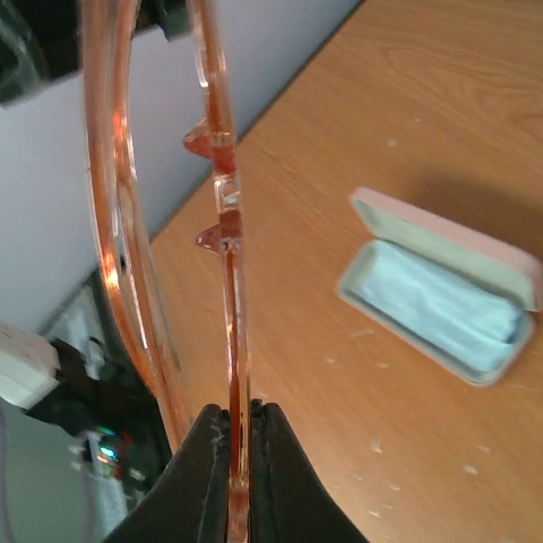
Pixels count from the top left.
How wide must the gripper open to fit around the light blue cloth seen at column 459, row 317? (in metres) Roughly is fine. Roughly 0.06 m.
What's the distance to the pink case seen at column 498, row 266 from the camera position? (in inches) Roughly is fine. Looks like 12 in.
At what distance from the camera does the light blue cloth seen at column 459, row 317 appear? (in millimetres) Around 357 mm.
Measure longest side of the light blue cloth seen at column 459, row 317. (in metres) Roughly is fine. I make the light blue cloth seen at column 459, row 317 about 0.14 m.
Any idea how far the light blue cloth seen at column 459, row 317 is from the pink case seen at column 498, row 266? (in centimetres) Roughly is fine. Close to 7 cm.
